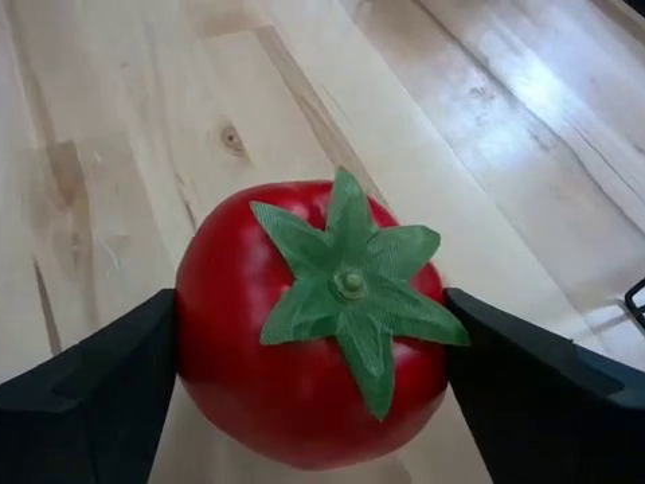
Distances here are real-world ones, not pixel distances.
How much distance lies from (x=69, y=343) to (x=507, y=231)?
0.17m

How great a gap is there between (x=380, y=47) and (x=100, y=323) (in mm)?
189

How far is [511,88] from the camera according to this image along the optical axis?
0.23m

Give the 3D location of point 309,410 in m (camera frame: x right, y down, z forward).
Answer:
(-0.003, 0.031, 0.082)

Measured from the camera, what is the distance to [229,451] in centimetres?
12.5

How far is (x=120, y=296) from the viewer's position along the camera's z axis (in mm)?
141

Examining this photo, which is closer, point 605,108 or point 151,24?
point 151,24

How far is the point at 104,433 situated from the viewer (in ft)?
0.21

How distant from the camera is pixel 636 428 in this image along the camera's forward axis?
59 mm

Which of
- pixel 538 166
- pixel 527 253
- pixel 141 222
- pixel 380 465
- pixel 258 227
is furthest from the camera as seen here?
pixel 538 166

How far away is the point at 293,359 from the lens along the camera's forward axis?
8.1cm

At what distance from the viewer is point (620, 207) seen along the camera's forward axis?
203 millimetres

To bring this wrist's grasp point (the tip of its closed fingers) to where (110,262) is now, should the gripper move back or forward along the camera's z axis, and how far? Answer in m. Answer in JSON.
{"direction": "forward", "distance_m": 0.036}

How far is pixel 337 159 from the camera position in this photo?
7.37 inches

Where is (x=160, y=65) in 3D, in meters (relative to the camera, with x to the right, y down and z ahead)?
(-0.075, -0.082, 0.196)

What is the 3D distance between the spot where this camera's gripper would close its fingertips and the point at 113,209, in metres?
0.10

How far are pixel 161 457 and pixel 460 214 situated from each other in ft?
0.46

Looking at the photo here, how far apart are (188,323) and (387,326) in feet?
0.13

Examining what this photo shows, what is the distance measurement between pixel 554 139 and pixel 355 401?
0.616ft

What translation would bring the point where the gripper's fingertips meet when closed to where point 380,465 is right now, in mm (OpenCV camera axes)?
(17, 48, 22)

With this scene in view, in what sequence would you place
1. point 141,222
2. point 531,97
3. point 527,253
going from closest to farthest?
point 141,222 < point 527,253 < point 531,97

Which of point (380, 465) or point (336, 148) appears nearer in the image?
point (380, 465)

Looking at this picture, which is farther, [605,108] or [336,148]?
[605,108]

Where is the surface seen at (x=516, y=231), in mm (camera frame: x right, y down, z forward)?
(78, -4, 186)

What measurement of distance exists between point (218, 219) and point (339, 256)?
28 millimetres

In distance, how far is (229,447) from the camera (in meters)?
0.13

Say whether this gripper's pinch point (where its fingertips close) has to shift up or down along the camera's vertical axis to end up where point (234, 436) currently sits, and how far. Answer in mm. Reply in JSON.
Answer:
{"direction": "down", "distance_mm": 24}
